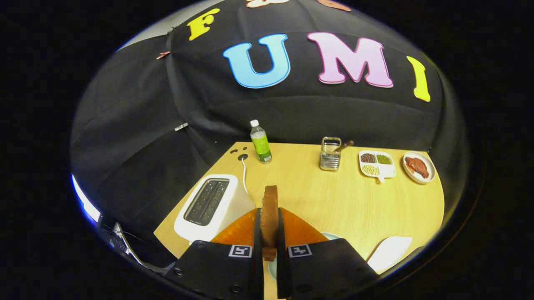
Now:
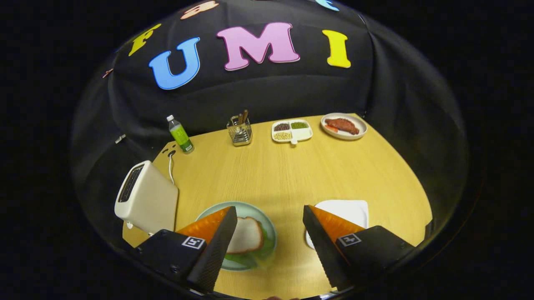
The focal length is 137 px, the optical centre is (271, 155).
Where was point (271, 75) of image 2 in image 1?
[363, 97]
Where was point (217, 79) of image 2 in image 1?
[307, 89]
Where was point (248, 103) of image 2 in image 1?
[335, 122]
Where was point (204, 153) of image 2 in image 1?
[285, 168]
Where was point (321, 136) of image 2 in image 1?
[401, 175]
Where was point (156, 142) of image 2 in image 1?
[223, 139]
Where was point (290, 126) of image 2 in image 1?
[376, 159]
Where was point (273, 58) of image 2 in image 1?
[369, 79]
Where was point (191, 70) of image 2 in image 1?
[279, 71]
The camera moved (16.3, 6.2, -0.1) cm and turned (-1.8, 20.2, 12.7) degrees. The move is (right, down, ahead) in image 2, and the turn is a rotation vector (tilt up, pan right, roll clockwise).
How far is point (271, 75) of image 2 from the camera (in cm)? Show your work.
In image 1: (363, 97)
Lens distortion: too large to triangulate
Estimated depth ≈ 53.9 cm
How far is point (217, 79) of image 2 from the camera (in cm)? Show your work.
In image 1: (307, 89)
Lens distortion: too large to triangulate
Estimated depth ≈ 52.3 cm
